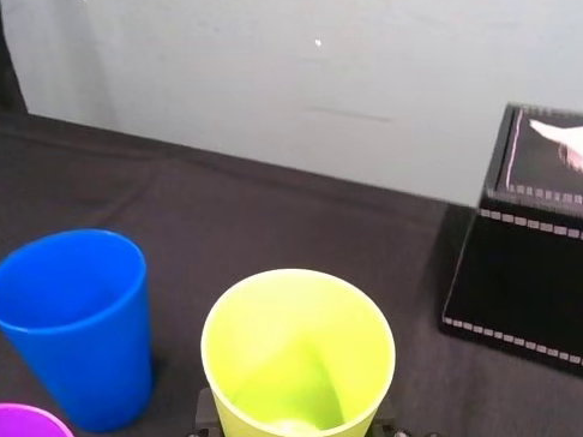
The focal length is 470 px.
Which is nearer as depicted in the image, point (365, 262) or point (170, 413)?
point (170, 413)

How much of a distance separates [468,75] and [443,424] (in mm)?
470

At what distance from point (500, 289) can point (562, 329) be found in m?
0.037

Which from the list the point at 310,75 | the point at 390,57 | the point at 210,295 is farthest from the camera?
the point at 310,75

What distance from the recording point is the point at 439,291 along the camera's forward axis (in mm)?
309

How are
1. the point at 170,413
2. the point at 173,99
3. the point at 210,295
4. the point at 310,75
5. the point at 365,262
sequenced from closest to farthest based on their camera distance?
the point at 170,413, the point at 210,295, the point at 365,262, the point at 310,75, the point at 173,99

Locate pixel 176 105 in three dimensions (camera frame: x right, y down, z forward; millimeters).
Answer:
(-191, -187, 788)

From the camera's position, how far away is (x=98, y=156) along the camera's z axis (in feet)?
1.485

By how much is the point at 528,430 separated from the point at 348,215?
0.643 feet

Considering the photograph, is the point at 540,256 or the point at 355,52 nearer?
the point at 540,256

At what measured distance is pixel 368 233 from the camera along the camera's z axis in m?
0.359

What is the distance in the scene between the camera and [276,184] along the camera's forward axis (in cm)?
41.4

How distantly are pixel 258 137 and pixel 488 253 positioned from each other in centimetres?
55.4

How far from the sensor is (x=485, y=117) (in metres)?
0.604

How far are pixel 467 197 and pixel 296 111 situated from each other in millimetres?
269

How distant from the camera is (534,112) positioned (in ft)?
0.985

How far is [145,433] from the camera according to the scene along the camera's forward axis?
217 mm

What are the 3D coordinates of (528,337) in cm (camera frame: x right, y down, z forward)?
(12.7, 6.4, 25.6)

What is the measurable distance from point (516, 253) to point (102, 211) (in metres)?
0.299

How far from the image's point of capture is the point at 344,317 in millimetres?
161

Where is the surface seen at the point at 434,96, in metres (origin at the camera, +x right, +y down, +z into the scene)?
(0.179, -0.152, 0.617)

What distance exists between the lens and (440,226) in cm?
36.8

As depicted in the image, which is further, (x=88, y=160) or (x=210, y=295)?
(x=88, y=160)
